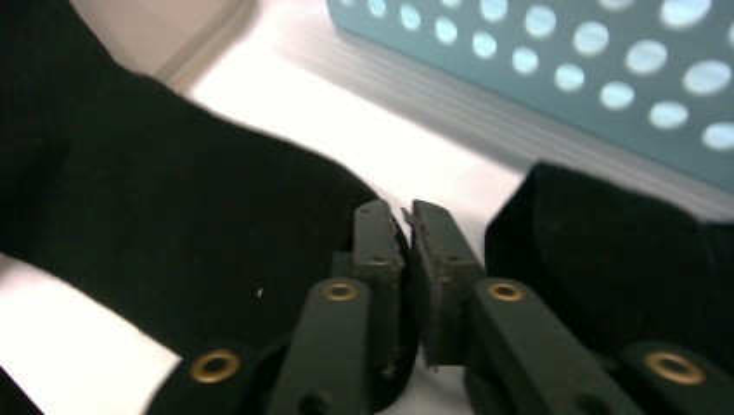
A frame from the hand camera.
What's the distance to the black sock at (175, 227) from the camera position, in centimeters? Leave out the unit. 12.9
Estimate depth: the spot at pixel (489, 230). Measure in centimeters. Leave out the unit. 10.4
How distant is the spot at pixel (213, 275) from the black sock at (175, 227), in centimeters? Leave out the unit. 3.8
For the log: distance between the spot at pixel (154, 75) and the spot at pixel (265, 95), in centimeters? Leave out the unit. 5.4
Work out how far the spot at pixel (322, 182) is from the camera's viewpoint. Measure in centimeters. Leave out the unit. 11.9
